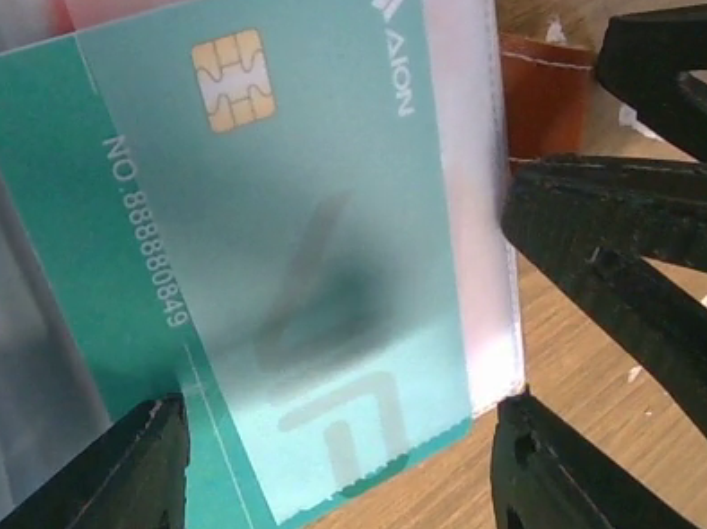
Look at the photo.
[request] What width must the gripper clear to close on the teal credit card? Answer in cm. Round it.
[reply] 5 cm
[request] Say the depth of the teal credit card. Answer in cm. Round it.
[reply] 9 cm
